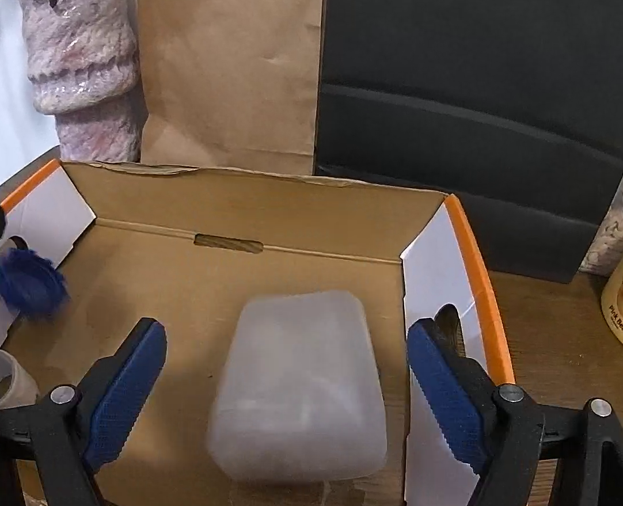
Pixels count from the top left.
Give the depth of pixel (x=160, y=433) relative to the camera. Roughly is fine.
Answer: Pixel (x=160, y=433) sits about 0.16 meters away.
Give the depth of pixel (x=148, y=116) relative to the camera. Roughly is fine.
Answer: Pixel (x=148, y=116) sits about 0.34 meters away.
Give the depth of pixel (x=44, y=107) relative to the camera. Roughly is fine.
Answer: Pixel (x=44, y=107) sits about 0.26 meters away.
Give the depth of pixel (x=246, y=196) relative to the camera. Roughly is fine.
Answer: Pixel (x=246, y=196) sits about 0.25 meters away.
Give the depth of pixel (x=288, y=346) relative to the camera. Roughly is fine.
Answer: Pixel (x=288, y=346) sits about 0.15 meters away.
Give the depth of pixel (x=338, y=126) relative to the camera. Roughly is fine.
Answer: Pixel (x=338, y=126) sits about 0.24 meters away.
